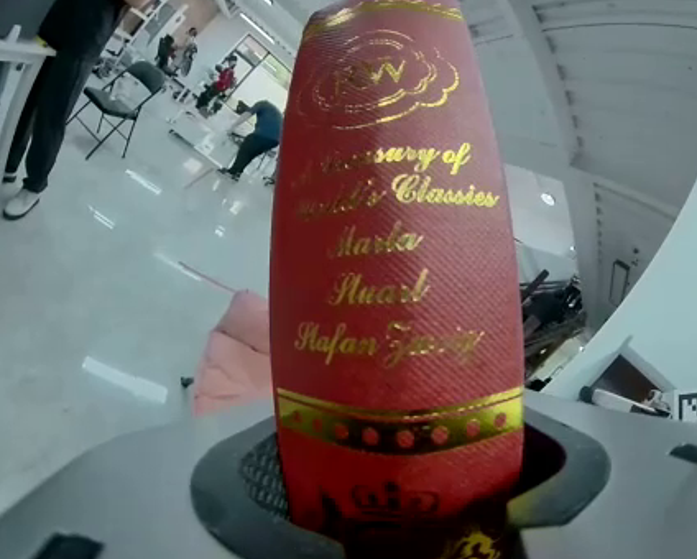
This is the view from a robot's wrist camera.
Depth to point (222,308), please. 160.6cm
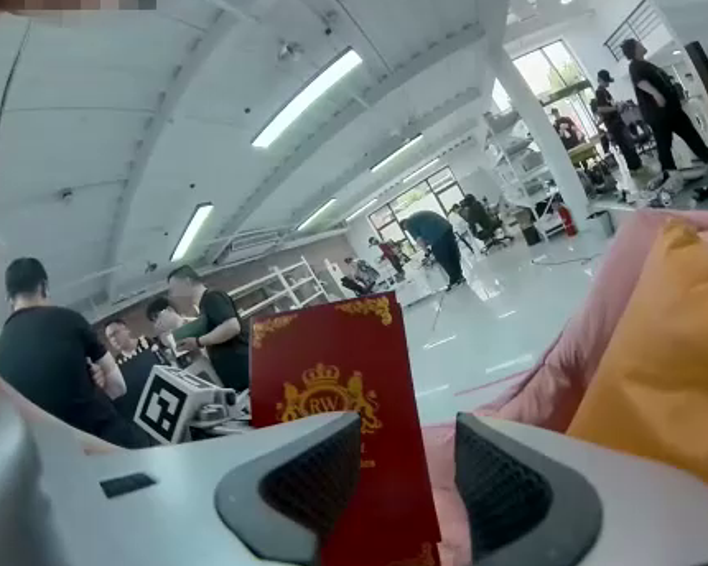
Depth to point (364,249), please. 478.4cm
